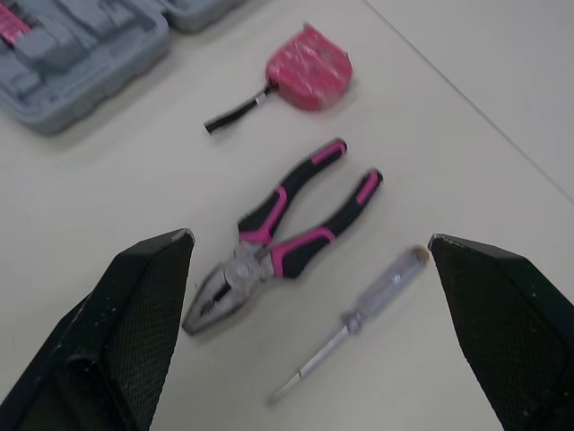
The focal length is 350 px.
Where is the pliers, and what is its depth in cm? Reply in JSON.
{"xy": [257, 260], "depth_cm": 20.8}
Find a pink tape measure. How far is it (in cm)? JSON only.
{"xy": [309, 72], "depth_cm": 24.8}
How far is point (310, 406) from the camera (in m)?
0.188
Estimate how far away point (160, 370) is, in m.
0.076
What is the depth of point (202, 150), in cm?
22.7
